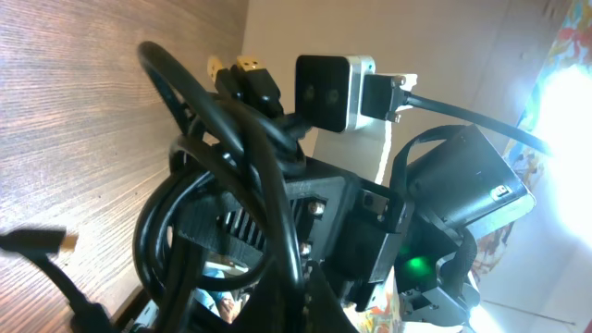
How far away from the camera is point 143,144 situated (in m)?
0.440

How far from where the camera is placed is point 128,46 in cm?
35.5

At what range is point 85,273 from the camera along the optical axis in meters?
0.373

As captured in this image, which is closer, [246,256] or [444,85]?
[246,256]

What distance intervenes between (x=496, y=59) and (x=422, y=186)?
757 millimetres

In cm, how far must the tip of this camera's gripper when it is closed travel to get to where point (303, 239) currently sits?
5.3

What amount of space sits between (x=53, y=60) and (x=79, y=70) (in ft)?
0.099

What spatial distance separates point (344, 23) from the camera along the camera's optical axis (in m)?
0.776

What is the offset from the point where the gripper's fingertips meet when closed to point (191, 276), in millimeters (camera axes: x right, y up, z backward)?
(-39, -7, -17)

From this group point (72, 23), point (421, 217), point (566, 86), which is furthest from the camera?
point (566, 86)

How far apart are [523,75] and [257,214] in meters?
0.942

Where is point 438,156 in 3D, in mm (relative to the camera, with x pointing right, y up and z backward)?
(99, 7, -209)

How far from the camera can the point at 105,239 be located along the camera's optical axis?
400mm

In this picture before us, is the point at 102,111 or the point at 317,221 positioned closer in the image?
the point at 317,221

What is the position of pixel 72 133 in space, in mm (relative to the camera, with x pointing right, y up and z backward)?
(-228, 34, -302)

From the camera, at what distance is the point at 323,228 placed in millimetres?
150

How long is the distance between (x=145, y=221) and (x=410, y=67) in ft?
2.698

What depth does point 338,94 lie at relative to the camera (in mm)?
166

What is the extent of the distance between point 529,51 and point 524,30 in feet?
0.180

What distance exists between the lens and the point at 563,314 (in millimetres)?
2368

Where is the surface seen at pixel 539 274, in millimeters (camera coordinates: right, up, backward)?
(1953, -859, -2383)

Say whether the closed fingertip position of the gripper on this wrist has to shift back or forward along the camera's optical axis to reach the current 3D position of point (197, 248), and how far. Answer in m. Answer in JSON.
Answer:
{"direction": "forward", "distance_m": 0.022}

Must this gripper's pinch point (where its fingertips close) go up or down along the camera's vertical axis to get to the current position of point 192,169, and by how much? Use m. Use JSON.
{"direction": "up", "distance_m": 0.033}

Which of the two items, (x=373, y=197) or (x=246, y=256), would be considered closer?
(x=246, y=256)

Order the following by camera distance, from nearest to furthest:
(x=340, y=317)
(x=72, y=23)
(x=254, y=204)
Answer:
(x=340, y=317) → (x=254, y=204) → (x=72, y=23)

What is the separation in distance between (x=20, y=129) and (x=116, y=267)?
26.8cm

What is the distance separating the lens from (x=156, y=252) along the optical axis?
11.0 centimetres
